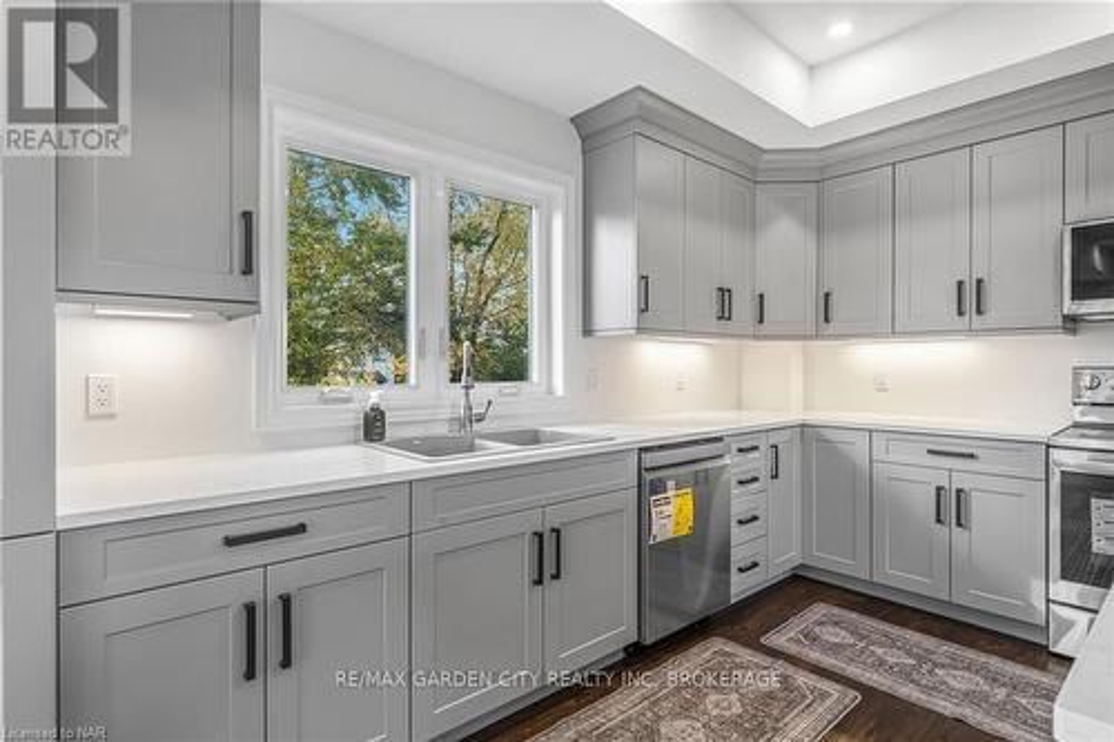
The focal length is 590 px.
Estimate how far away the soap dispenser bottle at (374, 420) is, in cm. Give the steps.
Opposite edges: (374, 391), (374, 442)
Real size ~ 20.3 cm
Size in the image = 442 - 391 = 51 px
Depth = focal length * real size / size in the image = 590 * 20.3 / 51 = 234.8 cm
